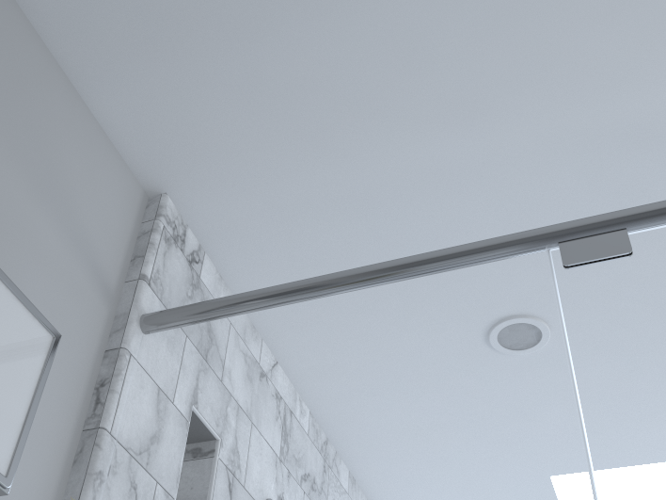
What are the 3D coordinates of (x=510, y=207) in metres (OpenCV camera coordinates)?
(0.35, -0.08, 1.70)

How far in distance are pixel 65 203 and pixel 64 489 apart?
48 cm

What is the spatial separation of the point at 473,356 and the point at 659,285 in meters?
1.25

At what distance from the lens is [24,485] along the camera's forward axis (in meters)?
1.16

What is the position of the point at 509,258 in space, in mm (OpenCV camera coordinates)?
(1107, 55, 5320)

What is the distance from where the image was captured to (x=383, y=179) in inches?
65.2

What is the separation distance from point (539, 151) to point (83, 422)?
0.95 m

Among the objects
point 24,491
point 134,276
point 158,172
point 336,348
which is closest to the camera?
point 24,491

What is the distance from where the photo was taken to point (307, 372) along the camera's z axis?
6.00 metres

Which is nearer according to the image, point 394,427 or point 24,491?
point 24,491

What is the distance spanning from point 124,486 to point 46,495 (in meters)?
4.08

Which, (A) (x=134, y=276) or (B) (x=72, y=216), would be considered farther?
(A) (x=134, y=276)

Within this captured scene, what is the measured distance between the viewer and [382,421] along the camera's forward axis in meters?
5.81

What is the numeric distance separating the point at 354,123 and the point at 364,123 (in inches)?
0.8

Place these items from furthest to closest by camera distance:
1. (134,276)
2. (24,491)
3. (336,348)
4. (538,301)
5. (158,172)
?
(336,348)
(538,301)
(158,172)
(134,276)
(24,491)

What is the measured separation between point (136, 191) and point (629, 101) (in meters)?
0.94

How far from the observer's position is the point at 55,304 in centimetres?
132

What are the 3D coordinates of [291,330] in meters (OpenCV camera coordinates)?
(-0.31, 0.59, 6.09)

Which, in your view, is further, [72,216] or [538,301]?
[538,301]

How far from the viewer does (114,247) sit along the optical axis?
153 centimetres

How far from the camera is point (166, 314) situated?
1.47 m

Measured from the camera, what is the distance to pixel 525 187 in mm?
1659

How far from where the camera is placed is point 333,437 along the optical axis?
19.3ft
